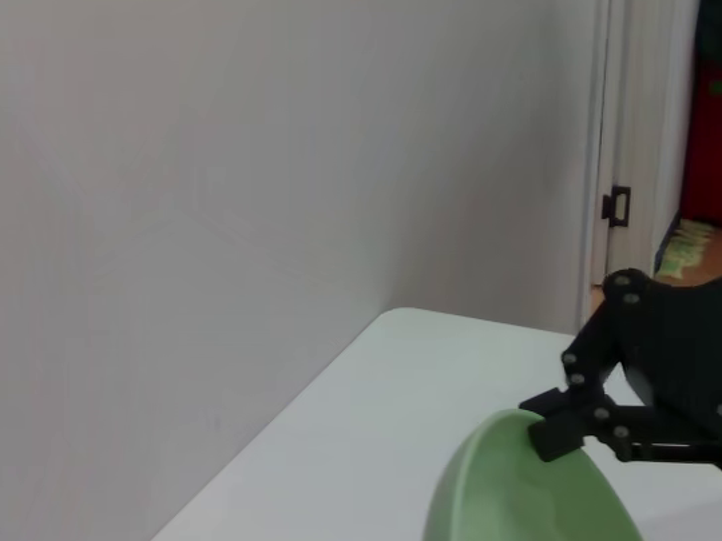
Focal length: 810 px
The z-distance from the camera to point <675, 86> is 208.6 cm.
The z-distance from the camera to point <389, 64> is 73.1 cm.
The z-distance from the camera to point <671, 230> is 248.4 cm.
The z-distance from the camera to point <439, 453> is 59.3 cm.
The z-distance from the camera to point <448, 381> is 67.8 cm.
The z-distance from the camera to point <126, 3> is 43.7 cm.
